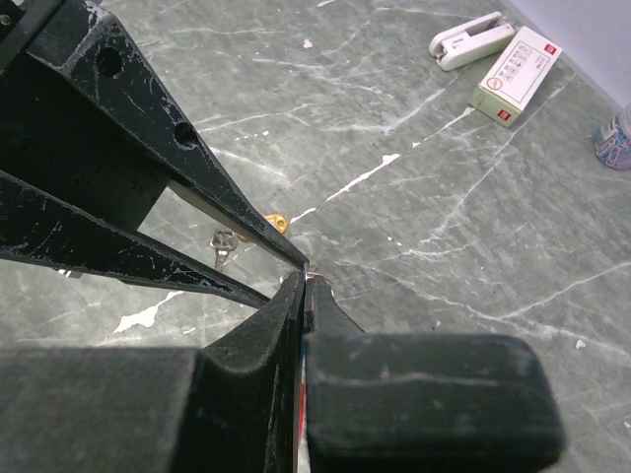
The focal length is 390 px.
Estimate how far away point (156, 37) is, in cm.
44.9
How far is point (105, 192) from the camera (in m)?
0.15
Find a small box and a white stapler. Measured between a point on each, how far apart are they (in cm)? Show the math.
Small box: pixel (514, 79), depth ≈ 42.9 cm
White stapler: pixel (483, 36), depth ≈ 45.6 cm
Difference across the image ≈ 6.6 cm
Depth difference = 45.6 - 42.9 = 2.7 cm
Total distance = √(difference across the image² + depth difference²) = √(6.6² + 2.7²) = 7.1 cm
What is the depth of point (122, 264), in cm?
12.8
